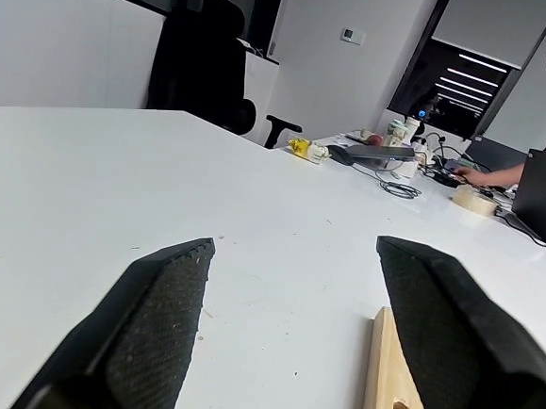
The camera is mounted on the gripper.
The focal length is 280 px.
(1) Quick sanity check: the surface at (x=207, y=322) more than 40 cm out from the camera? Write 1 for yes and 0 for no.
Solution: 0
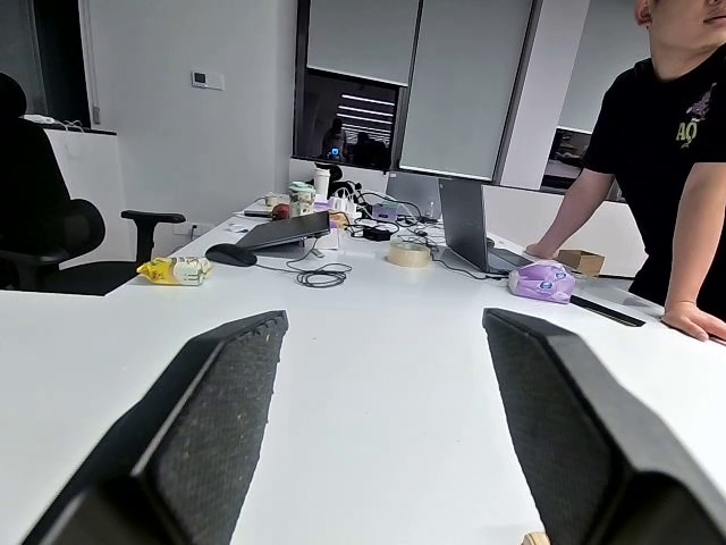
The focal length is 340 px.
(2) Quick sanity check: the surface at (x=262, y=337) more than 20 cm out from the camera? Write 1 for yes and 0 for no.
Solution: 0
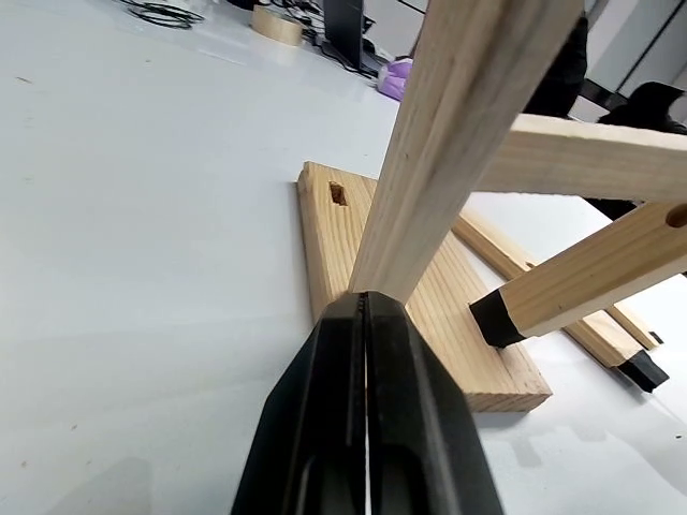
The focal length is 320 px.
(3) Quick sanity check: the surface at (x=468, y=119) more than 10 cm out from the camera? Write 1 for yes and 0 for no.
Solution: 0
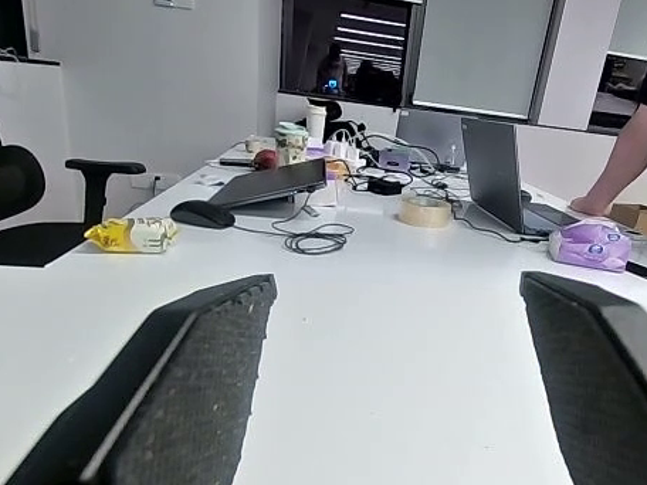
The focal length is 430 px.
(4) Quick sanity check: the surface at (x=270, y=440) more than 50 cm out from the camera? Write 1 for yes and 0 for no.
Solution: 0
